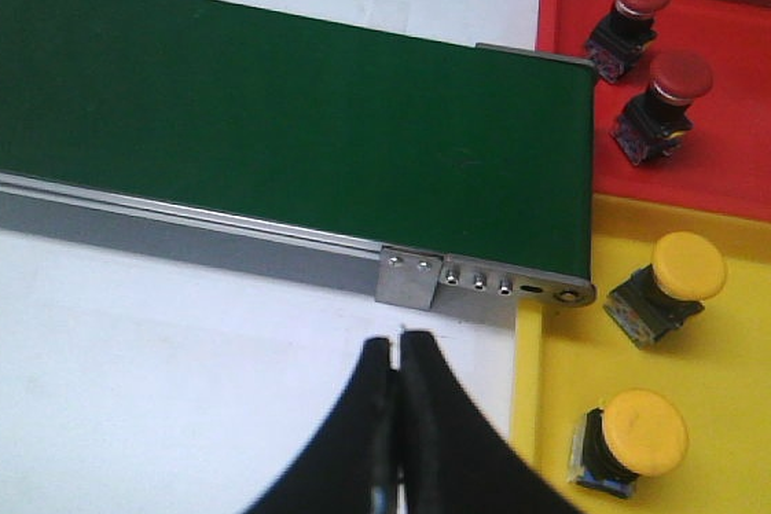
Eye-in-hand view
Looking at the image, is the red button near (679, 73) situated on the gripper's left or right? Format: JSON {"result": "right"}
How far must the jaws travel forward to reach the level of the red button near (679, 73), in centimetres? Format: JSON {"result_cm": 32.0}
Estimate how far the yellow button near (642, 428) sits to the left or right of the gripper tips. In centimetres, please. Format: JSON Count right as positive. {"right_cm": 10.7}
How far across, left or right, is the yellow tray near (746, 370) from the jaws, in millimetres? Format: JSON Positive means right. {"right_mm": 203}
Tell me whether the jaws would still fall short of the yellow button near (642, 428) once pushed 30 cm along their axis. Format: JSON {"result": false}
